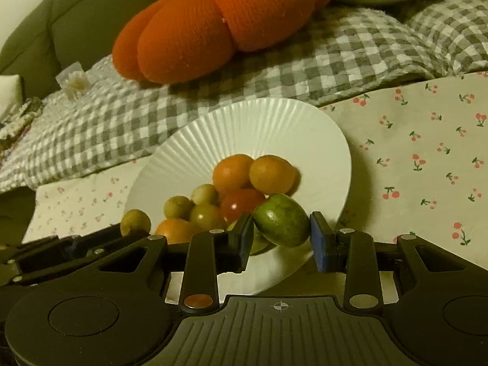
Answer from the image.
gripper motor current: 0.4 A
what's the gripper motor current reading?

it's 0.4 A

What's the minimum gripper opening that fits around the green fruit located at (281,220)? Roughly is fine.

approximately 1 inch

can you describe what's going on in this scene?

a black two-fingered gripper is reaching over a white ribbed plate with small round fruits in orange, red and green. the plate sits on a cream cloth with a little cherry print. behind it there's a checkered fabric with a puffy orange thing resting on it.

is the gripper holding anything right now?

yes, it has a round green fruit-like object between its fingertips.

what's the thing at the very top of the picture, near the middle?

it's a puffy orange object that looks like a soft cushion or stuffed toy.

